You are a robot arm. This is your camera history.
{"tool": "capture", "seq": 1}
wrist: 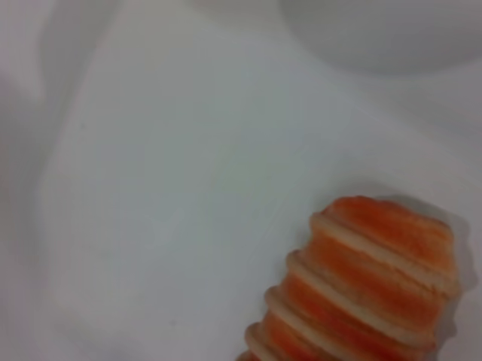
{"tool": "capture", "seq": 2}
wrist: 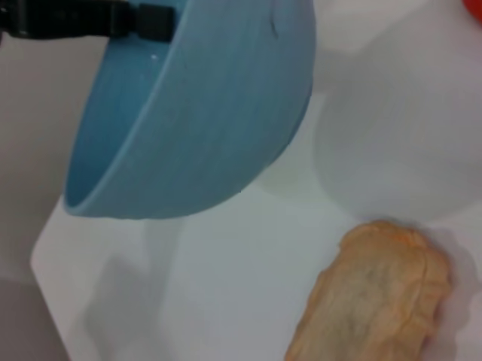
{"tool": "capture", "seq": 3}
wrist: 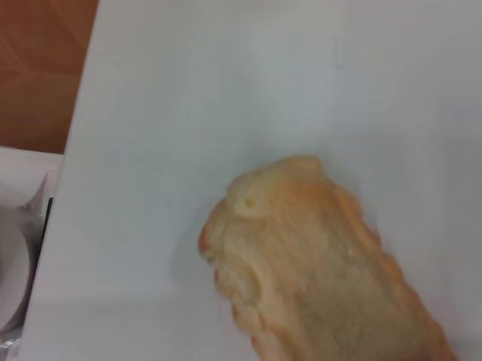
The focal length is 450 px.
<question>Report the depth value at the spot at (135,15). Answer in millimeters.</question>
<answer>about 214 mm</answer>
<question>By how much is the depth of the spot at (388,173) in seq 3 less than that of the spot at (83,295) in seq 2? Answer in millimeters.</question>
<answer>282 mm</answer>
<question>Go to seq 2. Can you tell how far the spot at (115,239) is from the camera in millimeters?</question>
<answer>about 480 mm</answer>
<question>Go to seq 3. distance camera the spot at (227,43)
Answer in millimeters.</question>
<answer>about 212 mm</answer>
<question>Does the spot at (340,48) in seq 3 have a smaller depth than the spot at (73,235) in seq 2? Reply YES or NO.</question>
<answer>YES</answer>
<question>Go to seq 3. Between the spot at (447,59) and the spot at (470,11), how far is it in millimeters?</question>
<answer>about 29 mm</answer>
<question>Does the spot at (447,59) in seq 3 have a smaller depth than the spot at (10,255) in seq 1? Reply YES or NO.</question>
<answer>YES</answer>
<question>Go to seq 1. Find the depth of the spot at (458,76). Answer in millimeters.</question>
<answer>about 196 mm</answer>
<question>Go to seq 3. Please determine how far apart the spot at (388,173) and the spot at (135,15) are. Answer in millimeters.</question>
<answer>about 136 mm</answer>
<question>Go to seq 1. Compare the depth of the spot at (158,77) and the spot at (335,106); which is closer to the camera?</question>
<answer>the spot at (335,106)</answer>
